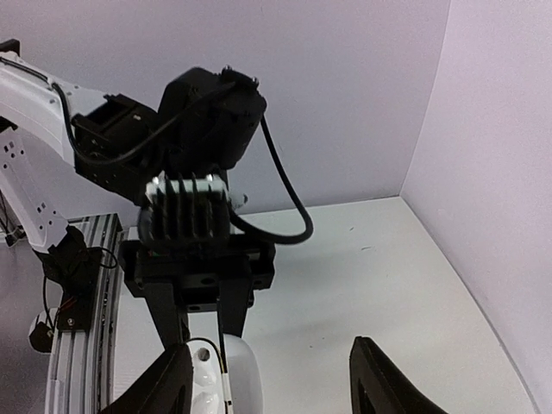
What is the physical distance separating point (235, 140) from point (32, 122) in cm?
23.2

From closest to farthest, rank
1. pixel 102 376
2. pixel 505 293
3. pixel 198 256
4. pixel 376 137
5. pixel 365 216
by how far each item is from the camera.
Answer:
pixel 198 256, pixel 102 376, pixel 505 293, pixel 376 137, pixel 365 216

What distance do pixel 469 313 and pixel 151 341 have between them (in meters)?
0.609

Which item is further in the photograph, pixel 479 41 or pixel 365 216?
pixel 365 216

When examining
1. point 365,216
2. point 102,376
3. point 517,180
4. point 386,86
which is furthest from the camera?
point 365,216

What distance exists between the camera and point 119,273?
0.540 meters

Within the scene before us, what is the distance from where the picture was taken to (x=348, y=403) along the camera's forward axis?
37.3 cm

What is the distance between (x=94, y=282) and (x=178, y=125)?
0.461 metres

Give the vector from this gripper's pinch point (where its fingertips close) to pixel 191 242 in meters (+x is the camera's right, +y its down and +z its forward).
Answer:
(-0.028, -0.039, 0.012)

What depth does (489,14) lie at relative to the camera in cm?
36.9

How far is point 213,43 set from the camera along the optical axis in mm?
451

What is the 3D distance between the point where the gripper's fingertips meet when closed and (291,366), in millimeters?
386

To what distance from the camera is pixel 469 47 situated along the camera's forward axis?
44.9 cm

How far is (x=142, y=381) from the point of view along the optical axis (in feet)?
0.217

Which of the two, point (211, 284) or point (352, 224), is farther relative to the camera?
point (352, 224)

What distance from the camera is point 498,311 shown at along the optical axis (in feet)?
1.503

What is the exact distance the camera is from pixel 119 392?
361mm

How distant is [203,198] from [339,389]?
423 mm

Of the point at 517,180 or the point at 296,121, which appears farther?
the point at 296,121

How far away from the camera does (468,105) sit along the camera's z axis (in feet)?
1.620

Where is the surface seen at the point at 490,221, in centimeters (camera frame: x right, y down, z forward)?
(44.2, 2.8, 48.2)

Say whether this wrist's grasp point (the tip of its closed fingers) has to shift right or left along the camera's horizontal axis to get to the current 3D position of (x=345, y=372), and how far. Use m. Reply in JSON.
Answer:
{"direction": "right", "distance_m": 0.121}

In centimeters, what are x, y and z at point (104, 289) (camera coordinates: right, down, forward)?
(-32.1, 15.9, 50.1)

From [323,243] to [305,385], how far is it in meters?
0.308

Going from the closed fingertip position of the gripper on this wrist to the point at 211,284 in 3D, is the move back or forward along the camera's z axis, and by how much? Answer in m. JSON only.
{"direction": "forward", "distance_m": 0.083}

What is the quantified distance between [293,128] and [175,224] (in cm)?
52.8

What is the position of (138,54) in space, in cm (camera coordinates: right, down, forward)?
(-22.6, -26.2, 42.9)
